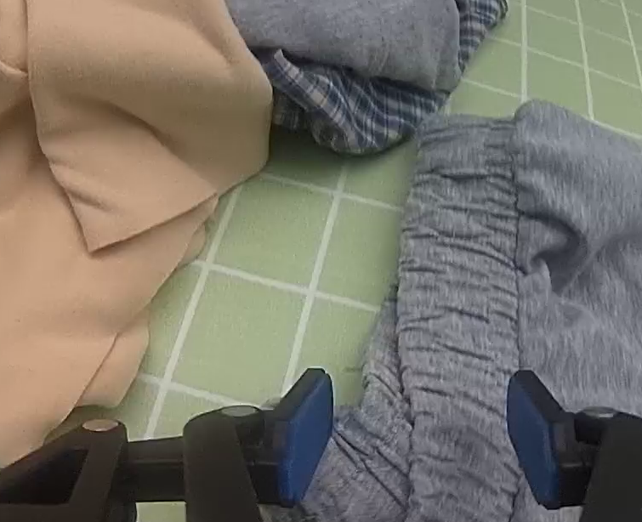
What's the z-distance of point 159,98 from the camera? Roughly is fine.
7 in
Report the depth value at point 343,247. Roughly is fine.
9 in
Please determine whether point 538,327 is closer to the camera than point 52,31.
no
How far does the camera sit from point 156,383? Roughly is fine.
7 in
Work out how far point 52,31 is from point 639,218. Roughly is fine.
8 in
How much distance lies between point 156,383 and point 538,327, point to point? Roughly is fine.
5 in
